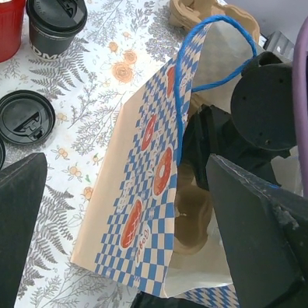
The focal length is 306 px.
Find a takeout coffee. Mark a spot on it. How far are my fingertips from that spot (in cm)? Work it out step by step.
Where the fingertips would meet: pixel (126, 161), depth ≈ 14.9 cm
Takeout coffee: pixel (57, 16), depth ≈ 43.8 cm
Forward = object depth - fingertip depth = 43.8 - 14.9 = 28.9 cm
Right of the fingertips ≈ -10.2 cm
Down from the fingertips ≈ -17.3 cm
Straight-line distance = √(forward² + right² + down²) = √(28.9² + (-10.2)² + (-17.3)²) = 35.2 cm
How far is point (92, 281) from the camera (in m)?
0.457
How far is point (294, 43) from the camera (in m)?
0.824
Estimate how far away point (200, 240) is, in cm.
37.4
